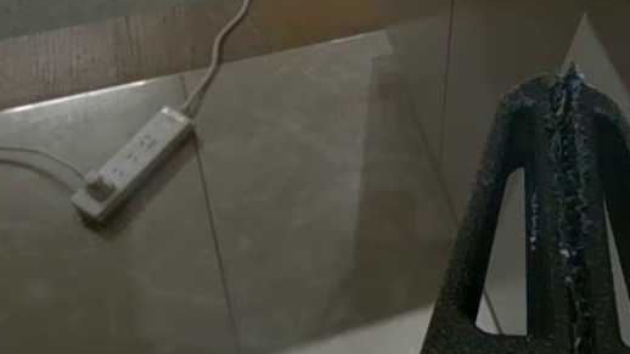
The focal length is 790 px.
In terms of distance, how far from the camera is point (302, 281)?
3.933 ft

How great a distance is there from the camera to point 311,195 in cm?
126.8

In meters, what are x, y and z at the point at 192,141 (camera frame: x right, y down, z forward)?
(-0.189, -0.058, 1.329)

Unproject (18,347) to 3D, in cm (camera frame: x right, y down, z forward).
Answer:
(-39.3, 23.1, 118.0)

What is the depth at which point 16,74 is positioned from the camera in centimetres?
140.9

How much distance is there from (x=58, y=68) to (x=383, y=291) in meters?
0.67

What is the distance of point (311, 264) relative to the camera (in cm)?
121.0

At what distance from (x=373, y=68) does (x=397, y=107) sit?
0.301 ft

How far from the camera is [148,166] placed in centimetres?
129.6

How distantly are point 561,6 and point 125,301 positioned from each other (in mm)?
859

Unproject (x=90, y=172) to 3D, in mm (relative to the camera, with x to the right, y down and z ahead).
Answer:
(-338, -9, 1311)

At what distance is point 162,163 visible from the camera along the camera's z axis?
1312 mm

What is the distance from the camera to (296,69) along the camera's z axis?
54.62 inches

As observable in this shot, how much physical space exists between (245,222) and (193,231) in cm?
7.6

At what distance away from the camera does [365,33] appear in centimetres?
142.4

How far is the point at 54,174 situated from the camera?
131.3 cm
